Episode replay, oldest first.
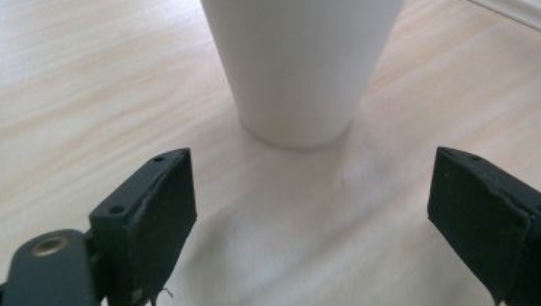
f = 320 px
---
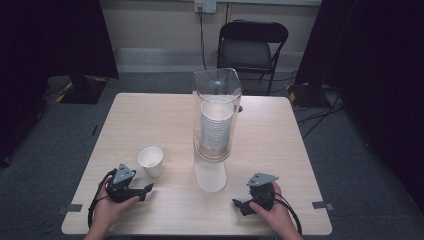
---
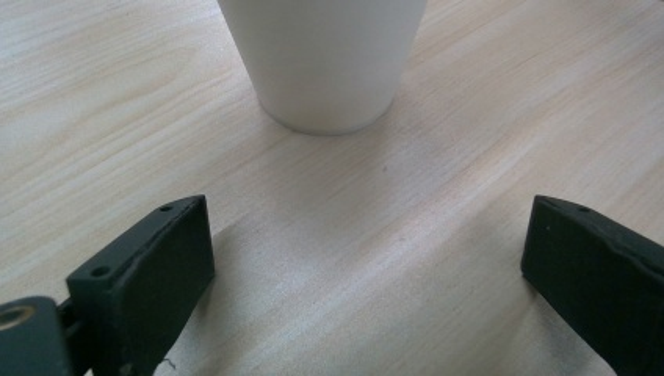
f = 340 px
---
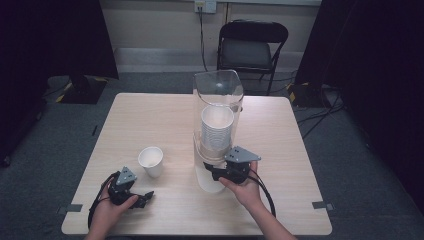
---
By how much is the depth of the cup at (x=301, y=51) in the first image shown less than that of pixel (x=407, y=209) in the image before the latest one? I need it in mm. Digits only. 23
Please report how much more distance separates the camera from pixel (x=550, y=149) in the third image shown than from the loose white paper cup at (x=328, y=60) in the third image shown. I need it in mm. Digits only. 30
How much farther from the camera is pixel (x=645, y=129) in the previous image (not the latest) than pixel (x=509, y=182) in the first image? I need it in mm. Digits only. 53
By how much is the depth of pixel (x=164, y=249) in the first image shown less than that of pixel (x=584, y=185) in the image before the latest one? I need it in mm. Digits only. 35
